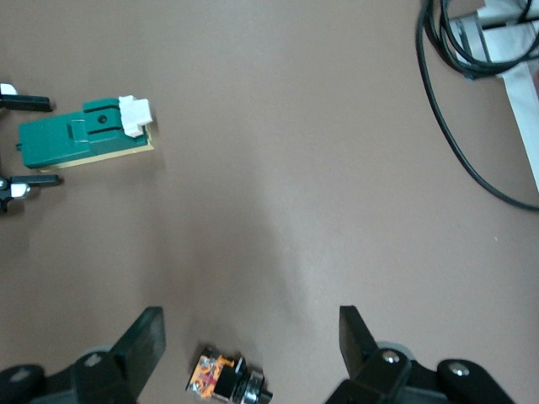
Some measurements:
is the green load switch more right than the gripper fingers
=> no
How far is the green load switch in front of your fingers, counting only the gripper's forward direction (mm)?
=> approx. 161 millimetres
Looking at the wrist feed, should the fingers be moved up or down to point at the green load switch?
=> up
